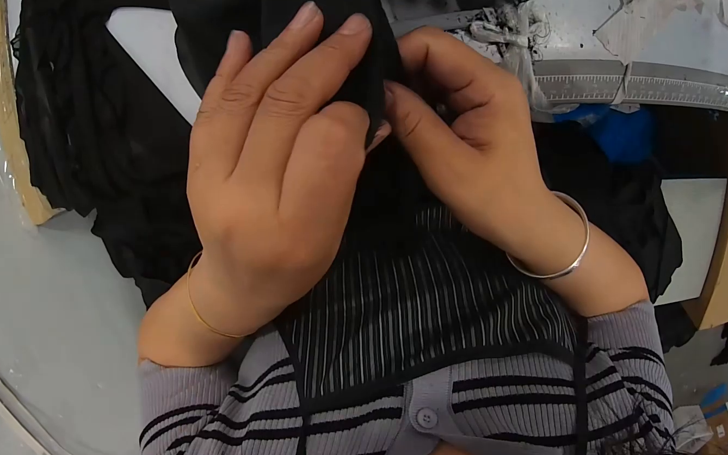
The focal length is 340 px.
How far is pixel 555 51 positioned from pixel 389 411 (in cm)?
26.0

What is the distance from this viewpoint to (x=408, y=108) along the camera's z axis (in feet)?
0.495

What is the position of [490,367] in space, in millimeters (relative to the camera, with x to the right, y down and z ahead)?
(79, 84, 182)

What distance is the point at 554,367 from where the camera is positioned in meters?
0.177

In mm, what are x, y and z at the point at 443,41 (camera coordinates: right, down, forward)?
(37, -82, 129)

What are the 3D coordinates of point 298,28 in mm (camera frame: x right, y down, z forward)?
(-24, -80, 115)

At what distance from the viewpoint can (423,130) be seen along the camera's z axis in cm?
15.2

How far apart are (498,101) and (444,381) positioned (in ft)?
0.494

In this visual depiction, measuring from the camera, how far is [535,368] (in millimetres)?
177

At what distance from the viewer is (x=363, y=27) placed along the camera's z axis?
0.120 metres

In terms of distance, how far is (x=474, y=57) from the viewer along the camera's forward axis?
0.130m

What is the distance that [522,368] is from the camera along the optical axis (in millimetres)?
178

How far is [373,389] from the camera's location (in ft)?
0.586

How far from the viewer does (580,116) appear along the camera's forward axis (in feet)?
2.345
